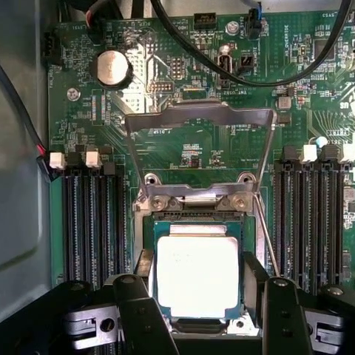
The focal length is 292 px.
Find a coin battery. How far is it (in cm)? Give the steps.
Location: (111, 68)
Edge pixels: (101, 52), (125, 88)
Size in the image = √((125 - 101)² + (88 - 52)²) = 43 px
Actual size ≈ 2.4 cm
Depth = focal length × actual size / size in the image = 292 × 2.4 / 43 = 16.3 cm
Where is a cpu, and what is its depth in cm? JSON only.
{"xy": [197, 277], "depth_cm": 14.1}
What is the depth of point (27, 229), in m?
0.159
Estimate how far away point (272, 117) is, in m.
0.115
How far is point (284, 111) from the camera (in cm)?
16.8
